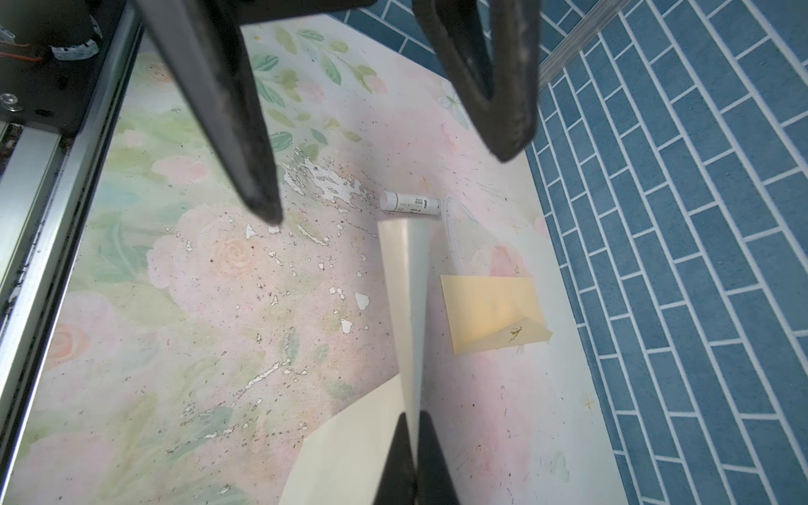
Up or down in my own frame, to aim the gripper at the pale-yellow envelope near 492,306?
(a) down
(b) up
a
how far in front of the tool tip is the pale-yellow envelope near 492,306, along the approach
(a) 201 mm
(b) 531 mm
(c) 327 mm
c
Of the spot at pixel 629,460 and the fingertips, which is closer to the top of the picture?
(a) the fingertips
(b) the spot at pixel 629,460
a
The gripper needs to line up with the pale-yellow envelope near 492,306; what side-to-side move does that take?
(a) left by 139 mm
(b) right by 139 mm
b
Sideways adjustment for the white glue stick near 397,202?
Left by 15 mm.
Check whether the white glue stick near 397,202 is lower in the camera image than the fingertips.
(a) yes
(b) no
b
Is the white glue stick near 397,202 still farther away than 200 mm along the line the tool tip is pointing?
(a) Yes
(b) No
a
